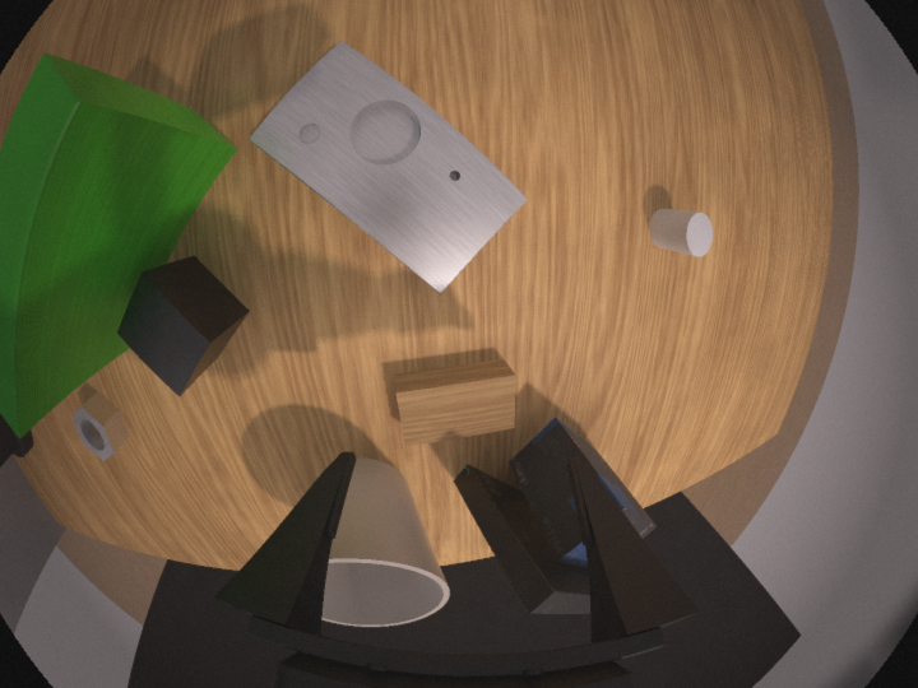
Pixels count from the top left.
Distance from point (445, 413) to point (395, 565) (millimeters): 73
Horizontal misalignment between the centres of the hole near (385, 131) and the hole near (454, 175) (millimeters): 33
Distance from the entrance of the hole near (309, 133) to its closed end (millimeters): 3
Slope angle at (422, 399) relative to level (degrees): 0
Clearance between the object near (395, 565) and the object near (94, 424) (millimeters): 143
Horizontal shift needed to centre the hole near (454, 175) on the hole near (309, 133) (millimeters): 60
